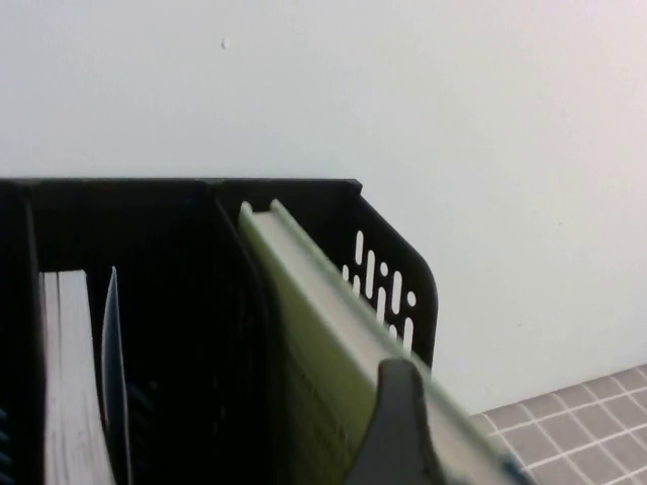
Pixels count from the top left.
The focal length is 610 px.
**What's the camera depth reading for the surface at (375,454)?
[A] 16.0 cm
[B] 7.9 cm**
B

**What is the depth value of the surface at (396,387)?
[A] 9.8 cm
[B] 5.1 cm**
A

**Tell me how far into the scene the surface at (385,423) sits, measured from the camera.
[A] 4.1 cm
[B] 8.6 cm
[C] 2.0 cm**
B

**Give me the depth of the surface at (386,425).
[A] 8.6 cm
[B] 4.9 cm**
A

**Estimate the distance from the camera to the surface at (374,458).
[A] 7.8 cm
[B] 3.8 cm
[C] 15.9 cm**
A

**The surface at (386,425) and the surface at (375,454): distance?**
0.7 cm

